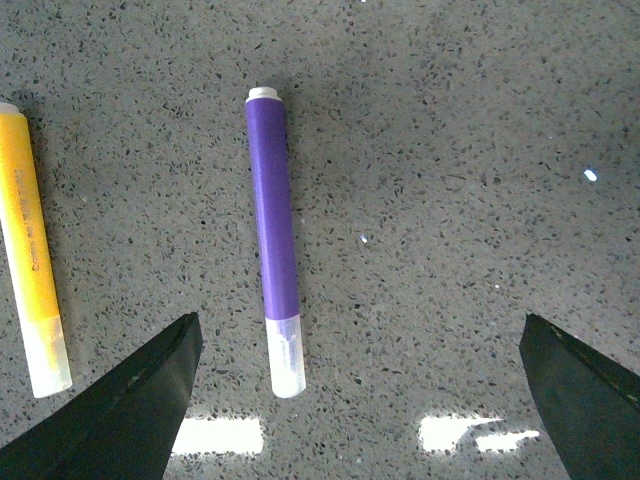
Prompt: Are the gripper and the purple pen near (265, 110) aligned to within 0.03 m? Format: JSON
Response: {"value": false}

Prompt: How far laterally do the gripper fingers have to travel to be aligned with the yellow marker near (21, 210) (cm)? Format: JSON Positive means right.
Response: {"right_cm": -13.9}

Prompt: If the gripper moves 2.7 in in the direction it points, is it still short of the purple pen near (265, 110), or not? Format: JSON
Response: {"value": true}

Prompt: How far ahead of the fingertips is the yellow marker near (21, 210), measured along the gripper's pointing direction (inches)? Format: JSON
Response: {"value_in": 3.2}

